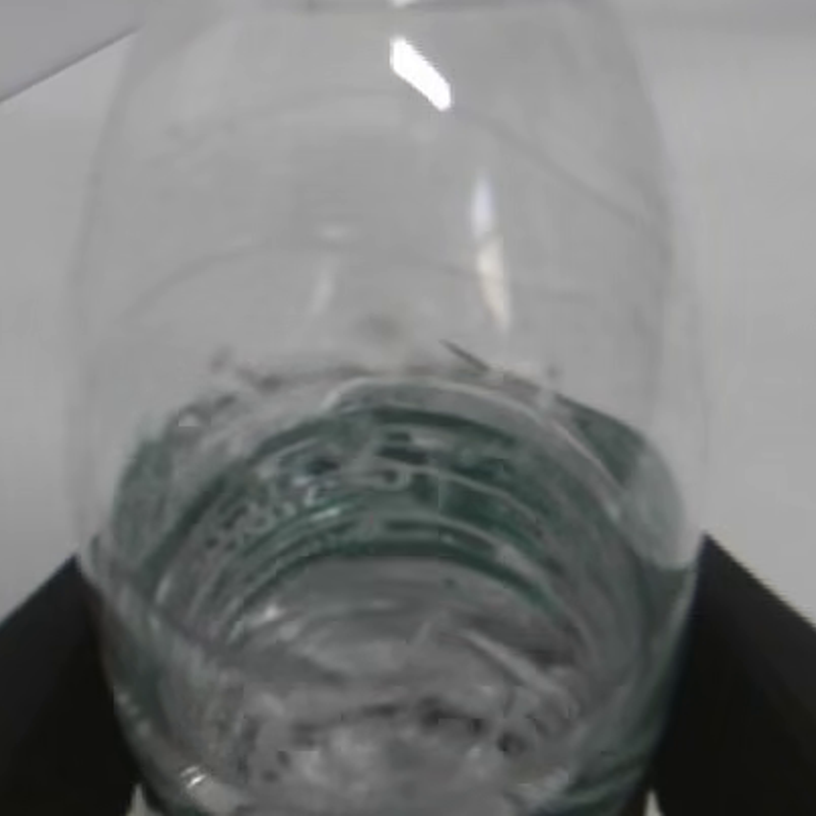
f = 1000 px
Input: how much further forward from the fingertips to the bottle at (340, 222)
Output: Approximately 0.223 m.
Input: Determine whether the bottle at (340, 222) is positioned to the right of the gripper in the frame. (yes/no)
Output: No.
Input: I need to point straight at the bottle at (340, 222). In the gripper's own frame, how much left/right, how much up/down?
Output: Left: 0.016 m; down: 0.022 m.
